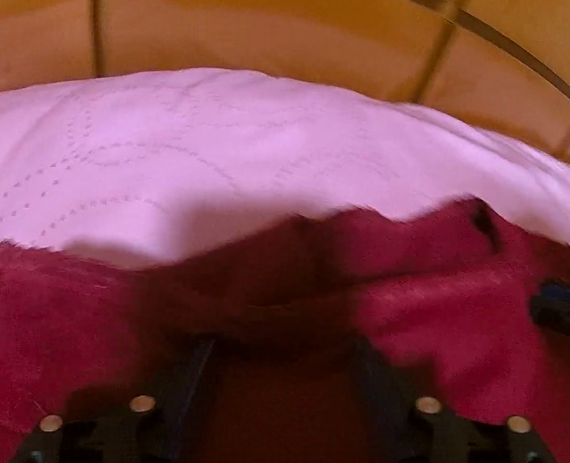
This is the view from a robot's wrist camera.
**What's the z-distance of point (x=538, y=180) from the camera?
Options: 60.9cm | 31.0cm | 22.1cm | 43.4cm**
31.0cm

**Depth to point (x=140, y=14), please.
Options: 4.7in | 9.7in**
9.7in

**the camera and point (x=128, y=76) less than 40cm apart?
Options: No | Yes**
Yes

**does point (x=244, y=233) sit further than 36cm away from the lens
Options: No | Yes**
No

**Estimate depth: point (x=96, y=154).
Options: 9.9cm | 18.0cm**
18.0cm

